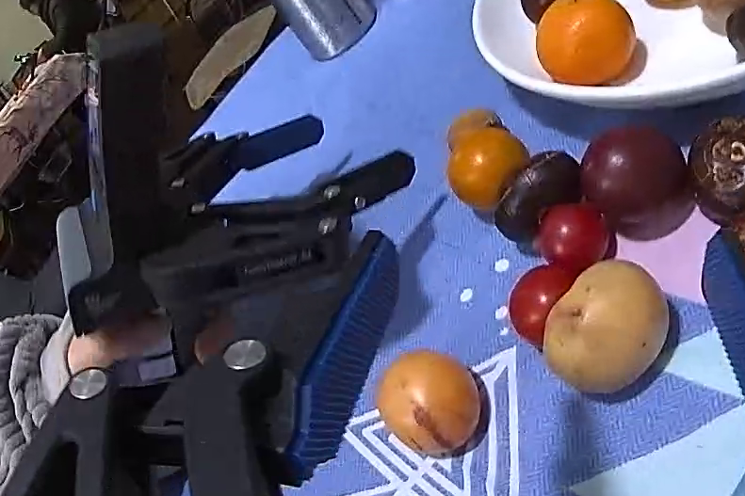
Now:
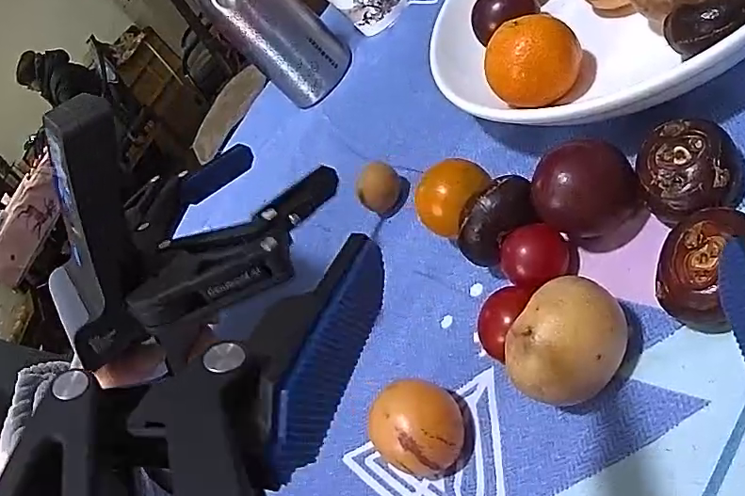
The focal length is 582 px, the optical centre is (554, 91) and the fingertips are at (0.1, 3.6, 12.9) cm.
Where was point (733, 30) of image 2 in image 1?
out of view
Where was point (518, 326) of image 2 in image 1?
[564, 306]
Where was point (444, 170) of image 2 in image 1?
[482, 140]
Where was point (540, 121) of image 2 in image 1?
[588, 101]
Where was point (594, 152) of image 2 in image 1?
[647, 139]
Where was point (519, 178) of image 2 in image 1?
[566, 155]
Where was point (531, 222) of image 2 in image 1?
[574, 201]
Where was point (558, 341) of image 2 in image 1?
[606, 326]
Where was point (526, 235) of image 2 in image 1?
[567, 214]
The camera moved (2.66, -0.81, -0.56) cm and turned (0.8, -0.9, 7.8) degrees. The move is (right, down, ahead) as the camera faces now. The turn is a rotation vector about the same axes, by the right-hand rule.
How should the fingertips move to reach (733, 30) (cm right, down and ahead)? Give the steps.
In image 1: out of view, so can't triangulate
Depth ≈ 21.7 cm
Right of the camera ≈ 6.9 cm
Down from the camera ≈ -2.4 cm
From the fingertips = (right, down, depth) - fingertips = (6.9, -2.4, 21.7) - (0.1, 3.6, 12.9) = (6.8, -6.0, 8.8) cm
Between the fingers? no
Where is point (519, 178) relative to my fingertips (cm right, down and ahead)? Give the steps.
In image 1: (566, 155)
Lens distortion: small
Corrected for the turn = (566, 155) rotated by (-0.8, 0.9, -7.8) degrees = (584, 160)
Parallax in x = 584 - 519 = 65 px
Pixels from centre = 584 - 554 = 30 px
Depth = (focal length * move right - pixels from centre * move ahead) / parallax = (582 * 2.66 - 30 * (-0.56)) / 65 = (1548.12 - (-16.8)) / 65 = 1564.92 / 65 = 24.1 cm
Right of the camera = (x - centre x) * depth / focal length = (519 - 554) * 24.1 / 582 = -1.4 cm
Down from the camera = (y - centre y) * depth / focal length = (178 - 91) * 24.1 / 582 = 3.6 cm
From the fingertips = (right, down, depth) - fingertips = (-1.4, 3.6, 24.1) - (0.1, 3.6, 12.9) = (-1.5, 0.0, 11.2) cm
Between the fingers? no
